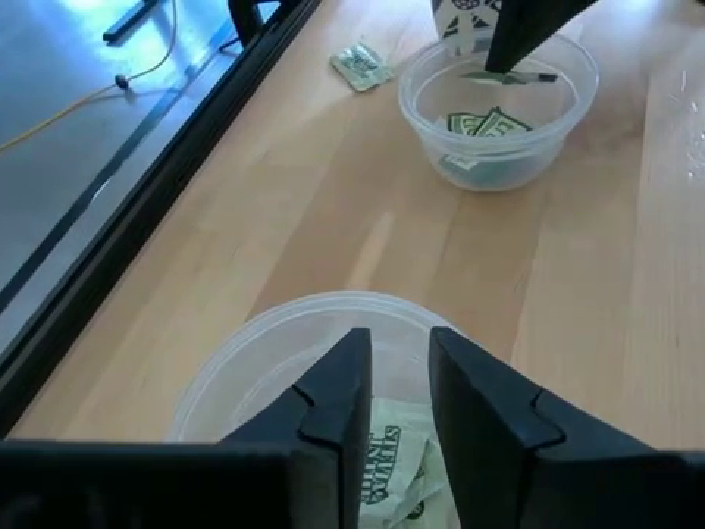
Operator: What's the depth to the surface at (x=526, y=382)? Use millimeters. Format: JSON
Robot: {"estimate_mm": 76}
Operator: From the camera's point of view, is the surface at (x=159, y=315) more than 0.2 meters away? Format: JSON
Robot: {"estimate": true}
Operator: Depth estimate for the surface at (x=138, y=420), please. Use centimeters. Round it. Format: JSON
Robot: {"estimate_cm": 24}
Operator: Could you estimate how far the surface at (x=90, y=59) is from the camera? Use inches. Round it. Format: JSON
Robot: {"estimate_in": 92}
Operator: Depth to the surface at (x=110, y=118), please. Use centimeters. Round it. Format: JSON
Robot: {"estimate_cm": 199}
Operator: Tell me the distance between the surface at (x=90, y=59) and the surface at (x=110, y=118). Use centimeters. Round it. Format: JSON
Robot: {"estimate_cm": 60}
